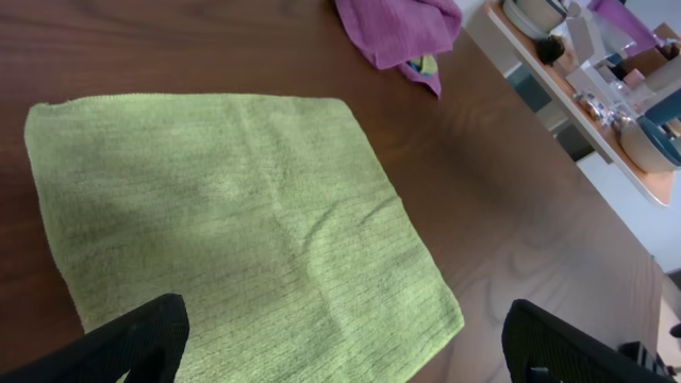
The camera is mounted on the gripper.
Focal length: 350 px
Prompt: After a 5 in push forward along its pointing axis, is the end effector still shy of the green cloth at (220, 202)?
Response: yep

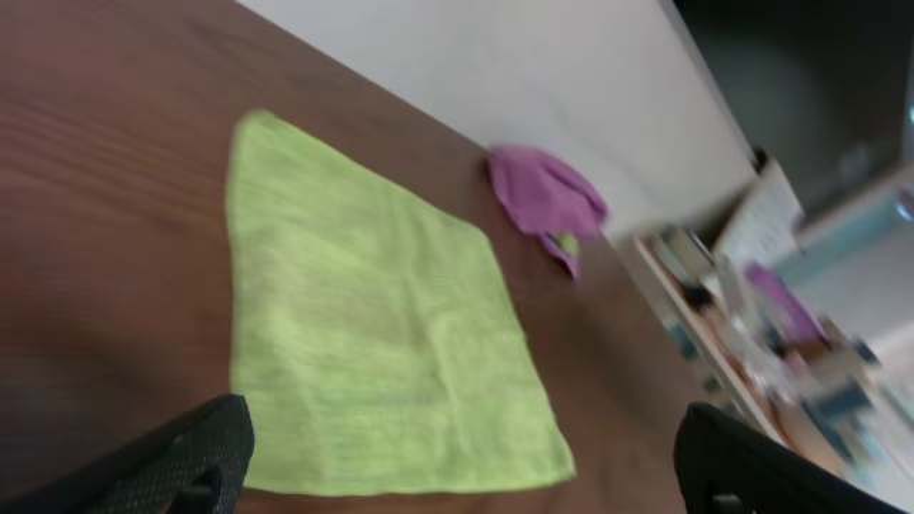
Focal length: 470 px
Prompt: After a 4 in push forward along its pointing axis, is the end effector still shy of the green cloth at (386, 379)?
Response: yep

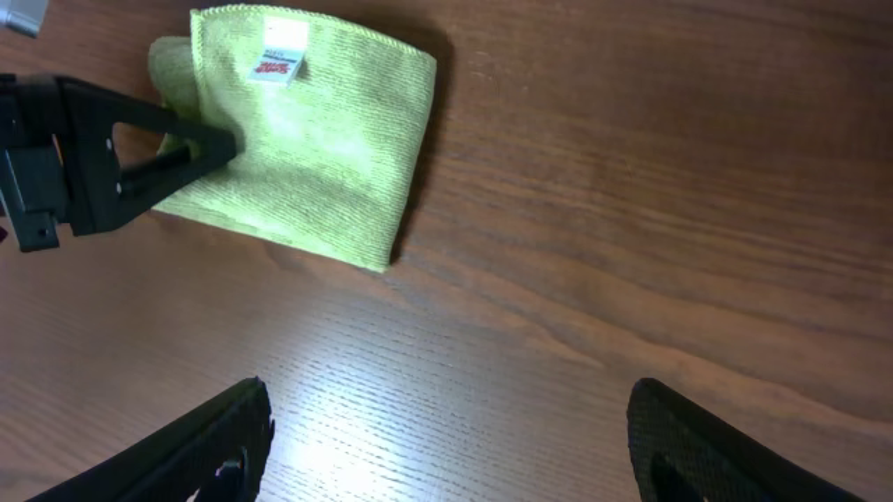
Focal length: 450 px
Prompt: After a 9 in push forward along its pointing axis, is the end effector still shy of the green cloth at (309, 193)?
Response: nope

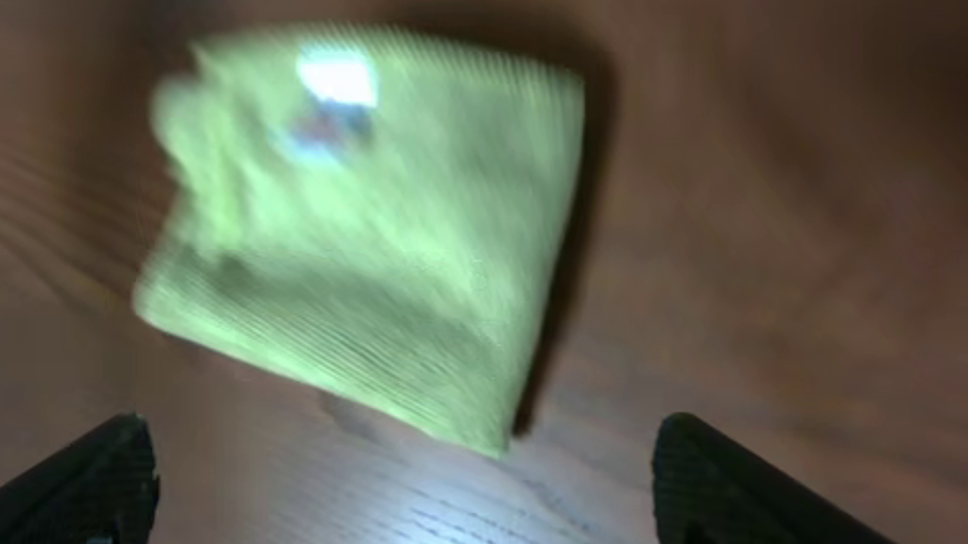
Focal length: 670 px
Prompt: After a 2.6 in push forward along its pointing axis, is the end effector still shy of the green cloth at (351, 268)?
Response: yep

